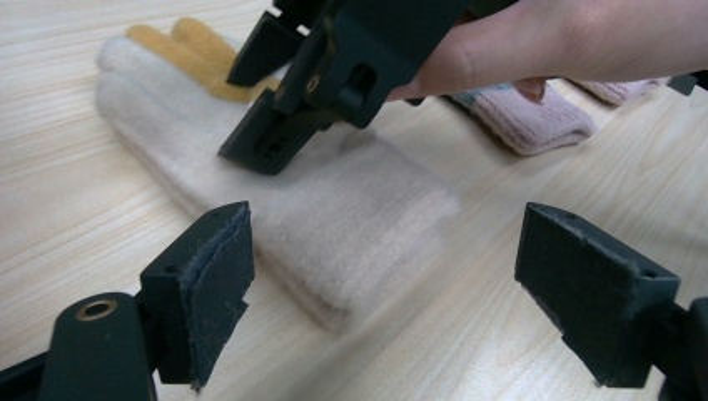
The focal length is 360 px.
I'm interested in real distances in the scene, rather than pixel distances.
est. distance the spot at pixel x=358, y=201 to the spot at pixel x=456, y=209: 61 mm.
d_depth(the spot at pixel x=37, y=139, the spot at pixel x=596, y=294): 104 mm.
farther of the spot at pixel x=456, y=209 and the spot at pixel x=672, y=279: The spot at pixel x=456, y=209.
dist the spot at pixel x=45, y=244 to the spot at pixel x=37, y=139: 63 mm.
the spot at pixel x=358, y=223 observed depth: 158 mm.
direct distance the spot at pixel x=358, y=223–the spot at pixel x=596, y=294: 99 mm.
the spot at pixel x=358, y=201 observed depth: 165 mm.
